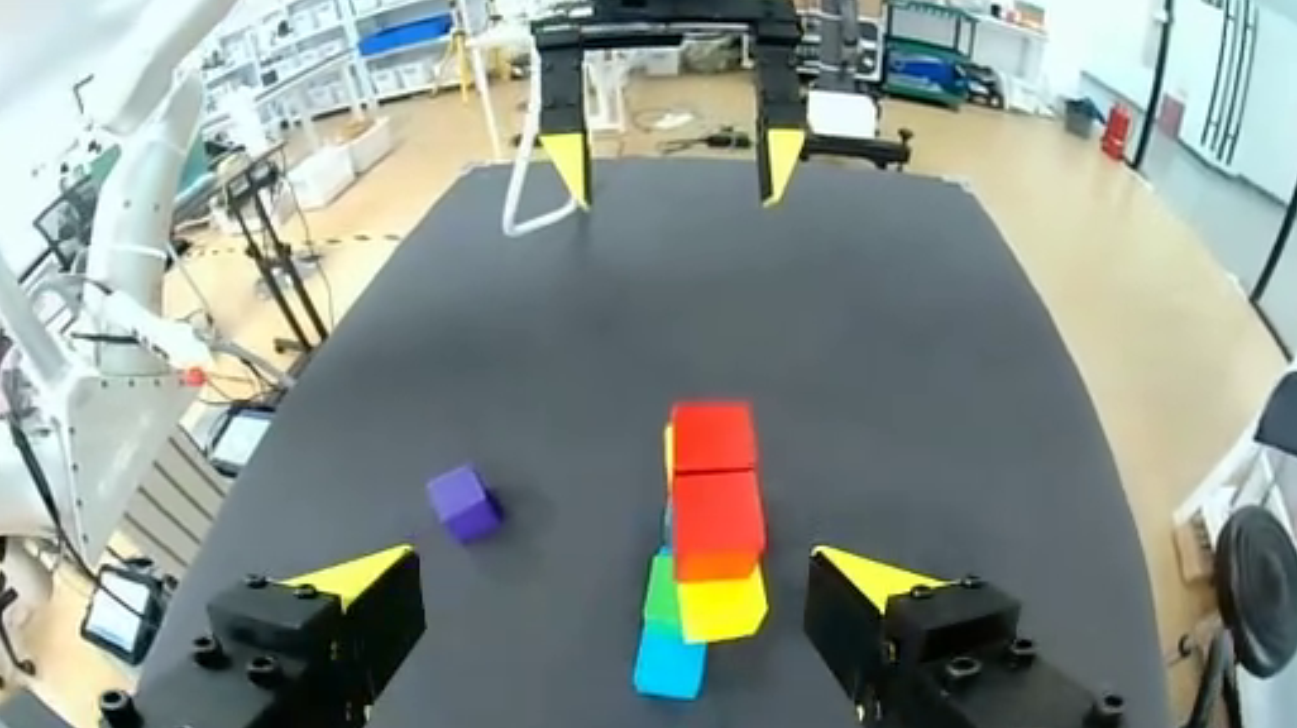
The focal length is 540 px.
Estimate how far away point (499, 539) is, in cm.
30.0
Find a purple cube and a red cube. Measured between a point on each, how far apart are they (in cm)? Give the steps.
Purple cube: pixel (461, 501), depth ≈ 28.5 cm
Red cube: pixel (714, 438), depth ≈ 19.5 cm
Difference in the image plane ≈ 13.6 cm
Depth difference = 28.5 − 19.5 = 9.0 cm
Straight-line distance = √(difference in the image plane² + depth difference²) = √(13.6² + 9.0²) = 16.3 cm
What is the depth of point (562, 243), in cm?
51.7
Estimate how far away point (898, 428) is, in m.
0.329
